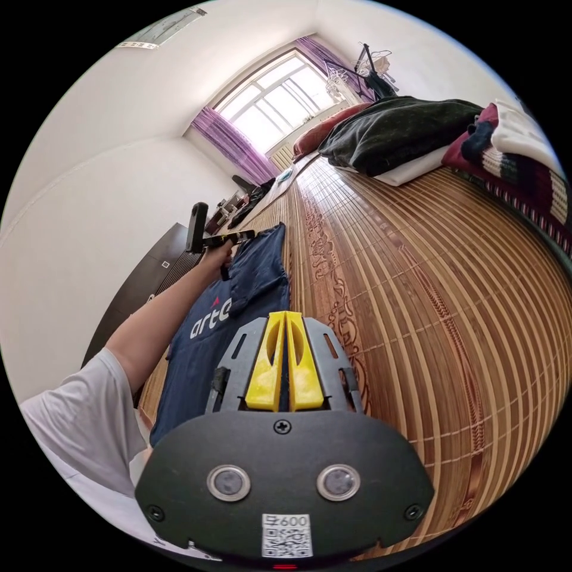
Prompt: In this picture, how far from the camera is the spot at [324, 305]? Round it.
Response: ~20 cm.

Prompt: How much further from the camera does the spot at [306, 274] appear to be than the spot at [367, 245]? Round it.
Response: ~6 cm.

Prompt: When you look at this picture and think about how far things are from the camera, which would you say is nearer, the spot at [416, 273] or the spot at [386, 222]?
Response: The spot at [416, 273].

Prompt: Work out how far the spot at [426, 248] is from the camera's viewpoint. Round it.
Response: ~14 cm.

